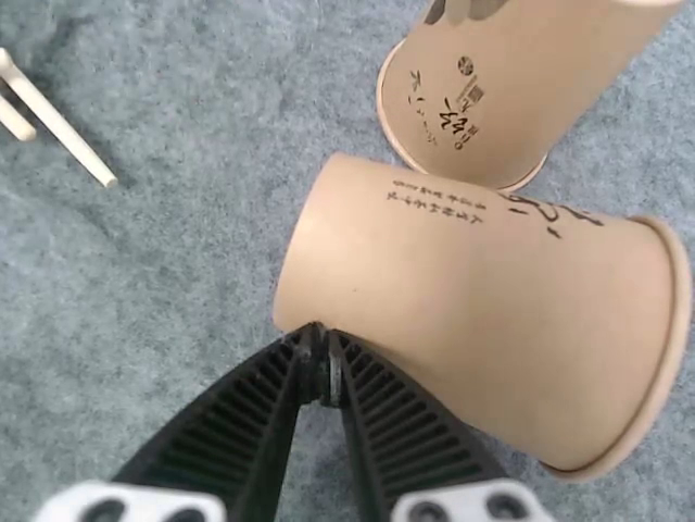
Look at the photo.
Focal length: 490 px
Tell me how far into the scene the point at [463, 143] sits, measured from the camera.
[A] 16.1 cm [B] 8.2 cm
[A] 16.1 cm
Depth of the point at [265, 157] from the viewer?
[A] 4.8 cm [B] 9.1 cm [C] 17.1 cm
[C] 17.1 cm
Give me the depth of the point at [182, 445].
[A] 15.4 cm [B] 8.5 cm
[B] 8.5 cm
The point at [559, 302]: less than 5 cm from camera?
[A] No [B] Yes
[A] No
From the camera, how far is the point at [613, 119]?
[A] 46.5 cm [B] 9.7 cm [C] 21.3 cm
[C] 21.3 cm
If I'm looking through this camera, how far away is the point at [302, 65]?
[A] 5.7 cm [B] 8.4 cm [C] 12.5 cm [D] 18.5 cm
[D] 18.5 cm
